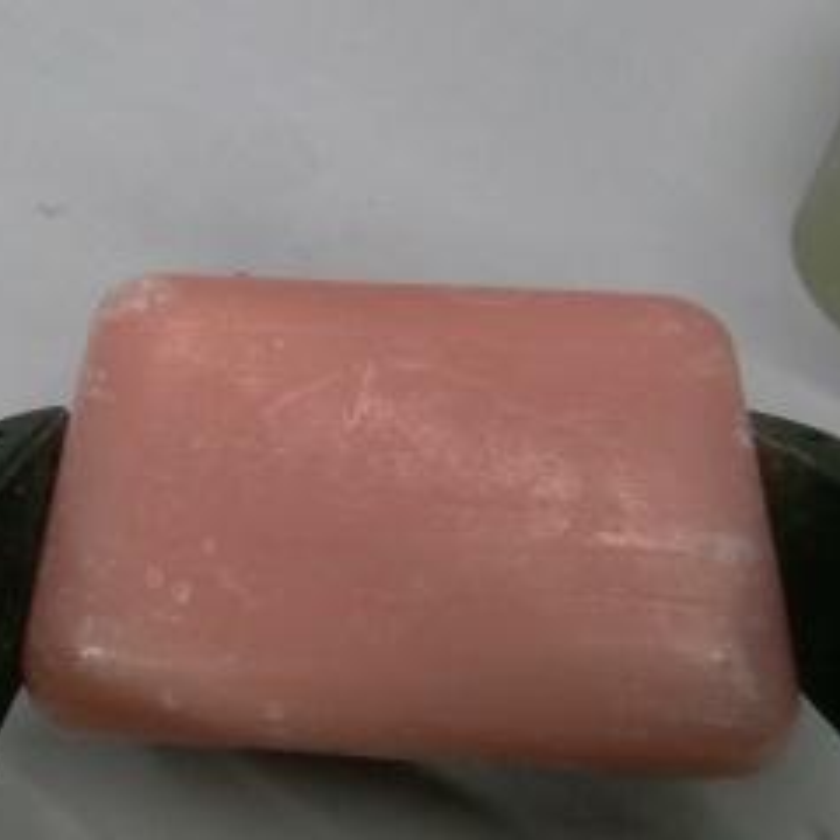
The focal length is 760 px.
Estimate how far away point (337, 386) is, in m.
0.078
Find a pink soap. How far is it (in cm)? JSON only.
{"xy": [411, 551], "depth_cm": 7.1}
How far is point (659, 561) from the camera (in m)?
0.070
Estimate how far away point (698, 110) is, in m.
0.137
